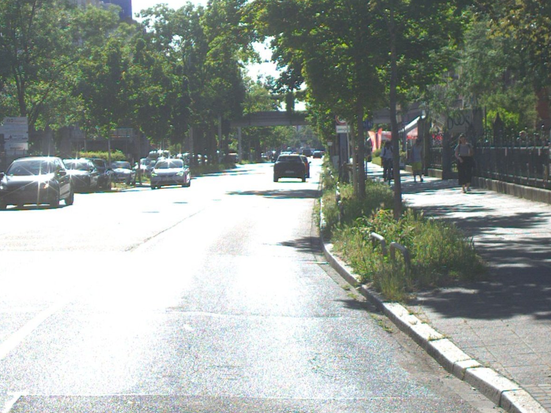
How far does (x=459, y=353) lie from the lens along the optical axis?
1244 cm

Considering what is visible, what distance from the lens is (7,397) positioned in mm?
10281

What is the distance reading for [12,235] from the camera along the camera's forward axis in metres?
29.8

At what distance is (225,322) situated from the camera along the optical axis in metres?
14.8

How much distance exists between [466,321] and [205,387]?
4.19m

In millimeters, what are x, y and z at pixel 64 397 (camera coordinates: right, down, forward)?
(-1353, 1219, 10325)

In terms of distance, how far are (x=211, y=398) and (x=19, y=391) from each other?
1.27m

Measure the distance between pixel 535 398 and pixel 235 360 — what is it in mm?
2922

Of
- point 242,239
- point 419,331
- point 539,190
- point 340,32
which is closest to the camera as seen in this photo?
point 419,331

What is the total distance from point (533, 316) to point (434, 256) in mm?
3400

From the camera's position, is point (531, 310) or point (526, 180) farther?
point (526, 180)

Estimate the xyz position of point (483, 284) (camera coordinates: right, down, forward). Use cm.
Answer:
(222, 82, 1732)

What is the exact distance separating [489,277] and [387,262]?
6.13 ft

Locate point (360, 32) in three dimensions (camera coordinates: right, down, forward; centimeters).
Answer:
(187, -379, 3547)

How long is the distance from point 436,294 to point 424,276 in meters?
0.40

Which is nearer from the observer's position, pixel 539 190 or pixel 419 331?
pixel 419 331

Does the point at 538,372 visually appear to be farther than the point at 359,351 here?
No

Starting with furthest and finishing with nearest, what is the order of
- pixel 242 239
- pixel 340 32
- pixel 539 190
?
pixel 539 190 > pixel 340 32 > pixel 242 239

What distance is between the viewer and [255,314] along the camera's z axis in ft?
51.4

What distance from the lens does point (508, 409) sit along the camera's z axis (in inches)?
402

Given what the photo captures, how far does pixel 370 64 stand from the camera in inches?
1490

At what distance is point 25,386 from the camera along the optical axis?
10813 mm

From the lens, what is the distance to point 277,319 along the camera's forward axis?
1517 centimetres
